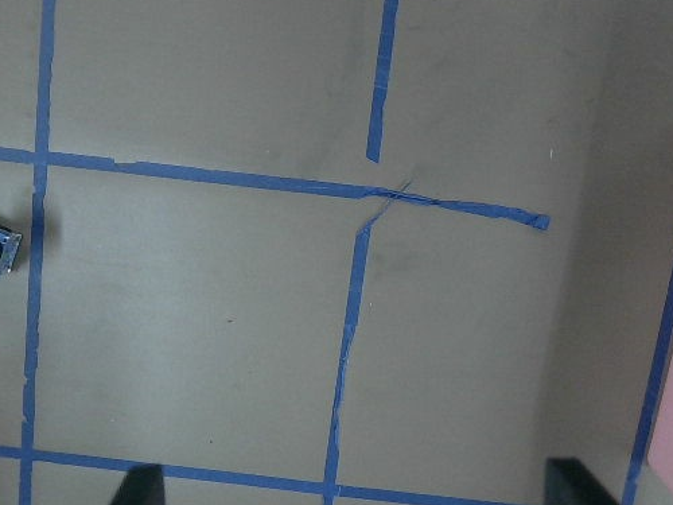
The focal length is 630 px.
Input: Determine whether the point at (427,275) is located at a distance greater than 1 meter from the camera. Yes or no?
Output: no
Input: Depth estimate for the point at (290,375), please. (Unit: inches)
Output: 18.8 inches
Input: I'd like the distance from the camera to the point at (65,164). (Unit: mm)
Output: 449 millimeters
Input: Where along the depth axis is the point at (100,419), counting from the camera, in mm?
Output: 479 millimeters
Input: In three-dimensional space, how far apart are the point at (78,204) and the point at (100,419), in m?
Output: 0.168 meters
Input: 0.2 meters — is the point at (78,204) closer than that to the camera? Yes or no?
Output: no
